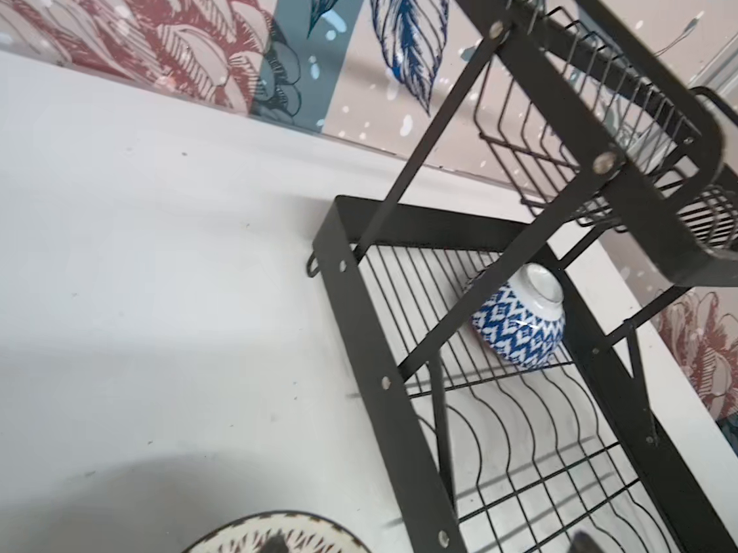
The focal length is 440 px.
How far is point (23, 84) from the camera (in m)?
0.34
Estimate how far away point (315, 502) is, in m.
0.29
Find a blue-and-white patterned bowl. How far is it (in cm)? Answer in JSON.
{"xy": [517, 321], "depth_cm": 41.8}
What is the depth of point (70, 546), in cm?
21.3
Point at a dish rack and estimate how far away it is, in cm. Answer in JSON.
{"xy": [522, 458], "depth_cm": 37.6}
